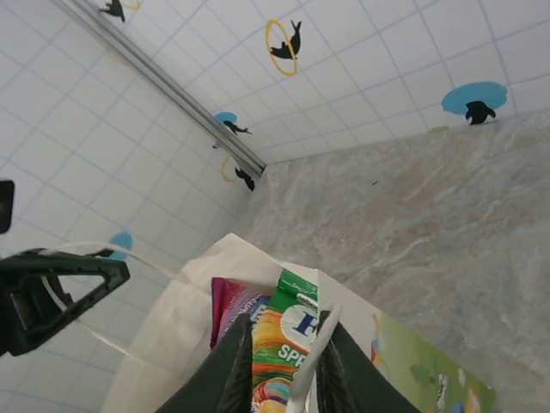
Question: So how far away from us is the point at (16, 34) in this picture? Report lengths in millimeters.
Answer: Maybe 618 millimeters.

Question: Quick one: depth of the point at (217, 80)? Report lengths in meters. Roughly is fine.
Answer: Somewhere near 0.72 meters.

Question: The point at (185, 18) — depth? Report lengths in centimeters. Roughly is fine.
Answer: Roughly 60 centimeters from the viewpoint.

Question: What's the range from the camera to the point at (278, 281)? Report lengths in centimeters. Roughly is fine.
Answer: 29 centimeters, roughly.

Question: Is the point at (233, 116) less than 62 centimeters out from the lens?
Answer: no

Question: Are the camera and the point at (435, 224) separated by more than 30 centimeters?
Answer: yes

